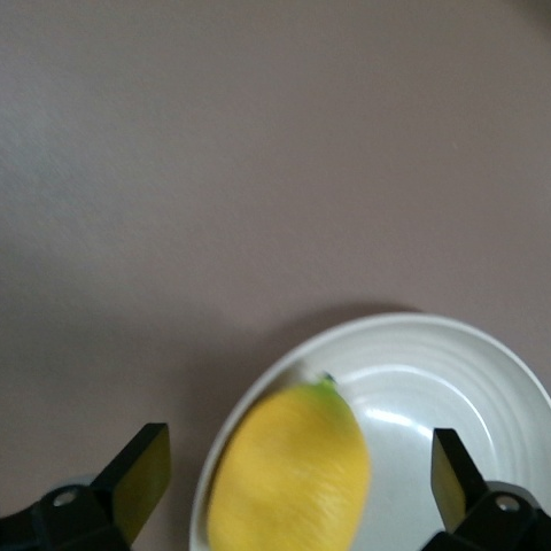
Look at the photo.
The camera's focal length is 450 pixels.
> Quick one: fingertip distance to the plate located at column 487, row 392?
Approximately 12 centimeters.
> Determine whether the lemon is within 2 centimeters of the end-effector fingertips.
Yes.
